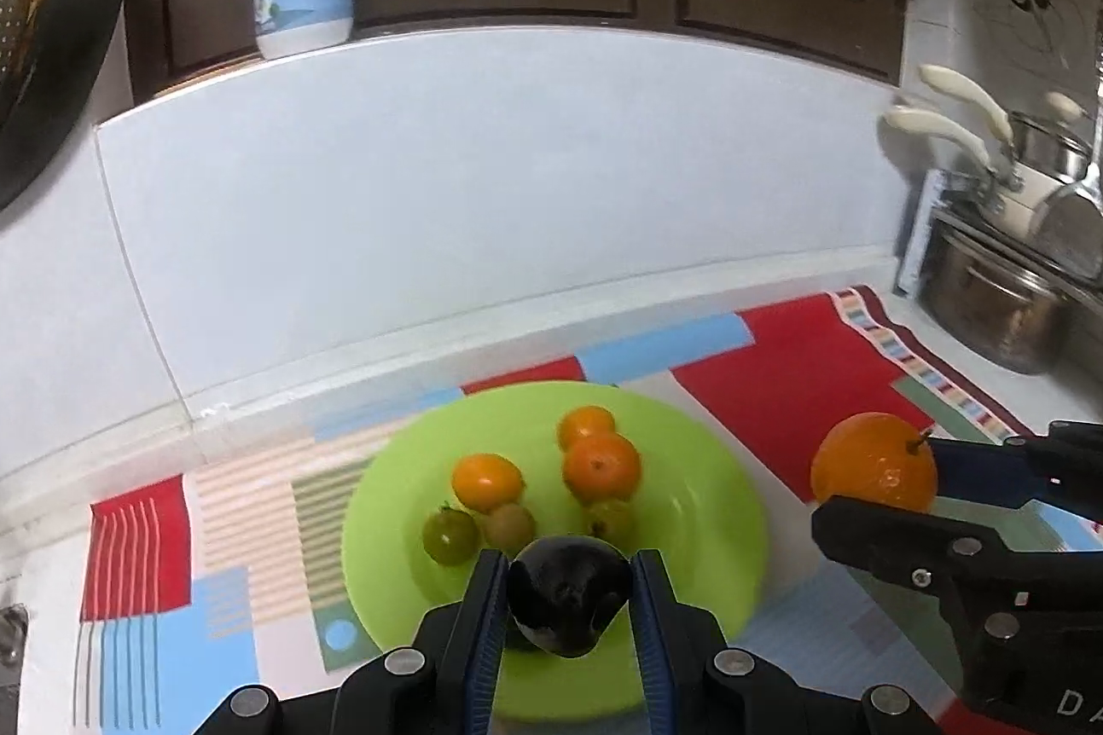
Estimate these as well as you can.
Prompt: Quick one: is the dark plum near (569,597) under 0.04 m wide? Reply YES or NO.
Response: YES

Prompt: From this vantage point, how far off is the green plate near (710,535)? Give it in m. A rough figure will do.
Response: 0.26 m

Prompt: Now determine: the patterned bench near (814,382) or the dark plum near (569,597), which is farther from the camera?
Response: the patterned bench

